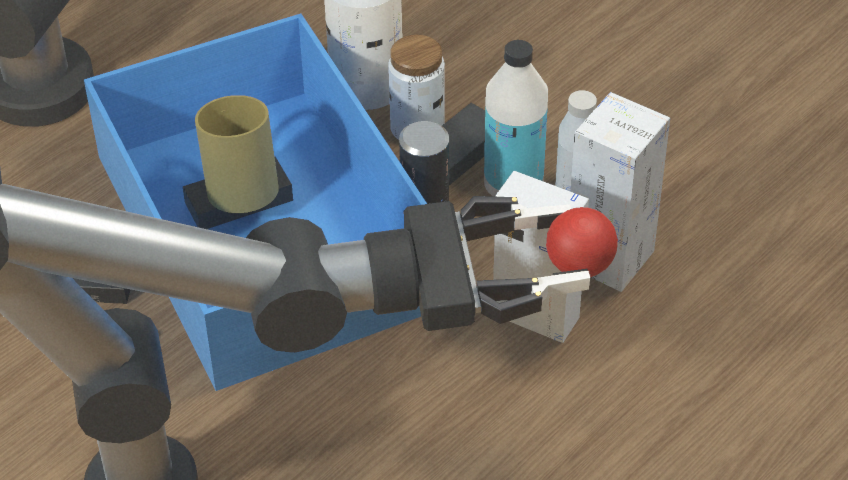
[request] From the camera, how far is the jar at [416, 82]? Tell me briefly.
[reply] Maybe 6.6 ft.
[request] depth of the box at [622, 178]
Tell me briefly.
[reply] 6.0 ft.
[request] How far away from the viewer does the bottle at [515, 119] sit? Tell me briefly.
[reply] 6.4 ft, roughly.
